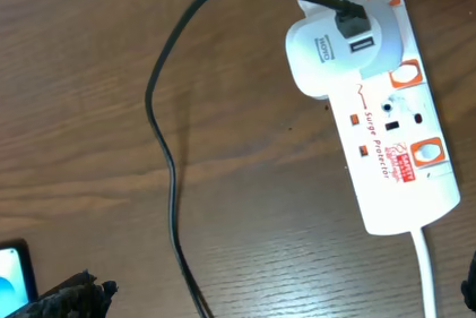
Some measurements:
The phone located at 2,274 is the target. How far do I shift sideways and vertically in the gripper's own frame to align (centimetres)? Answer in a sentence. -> Move 27.2 cm to the left and 19.1 cm down.
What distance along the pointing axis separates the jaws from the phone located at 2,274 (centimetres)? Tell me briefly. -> Still 21.3 cm.
